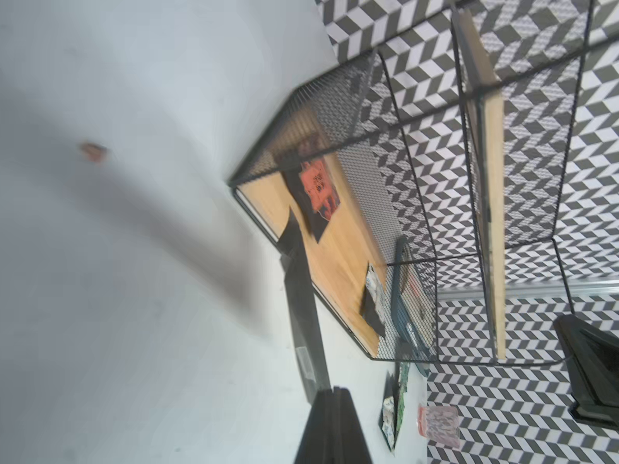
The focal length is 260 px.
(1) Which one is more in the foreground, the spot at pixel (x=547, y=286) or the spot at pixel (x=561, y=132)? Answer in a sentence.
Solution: The closer one is the spot at pixel (x=561, y=132).
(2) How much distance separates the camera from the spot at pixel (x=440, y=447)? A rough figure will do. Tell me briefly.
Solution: 0.68 m, roughly.
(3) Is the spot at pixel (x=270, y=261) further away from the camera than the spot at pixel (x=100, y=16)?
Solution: yep
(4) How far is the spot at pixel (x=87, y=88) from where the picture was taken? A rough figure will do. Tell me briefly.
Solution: Estimated at 0.12 m.
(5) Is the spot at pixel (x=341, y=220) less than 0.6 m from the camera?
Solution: yep
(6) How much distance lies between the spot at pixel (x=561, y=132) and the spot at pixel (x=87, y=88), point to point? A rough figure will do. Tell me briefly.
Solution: roughly 0.49 m
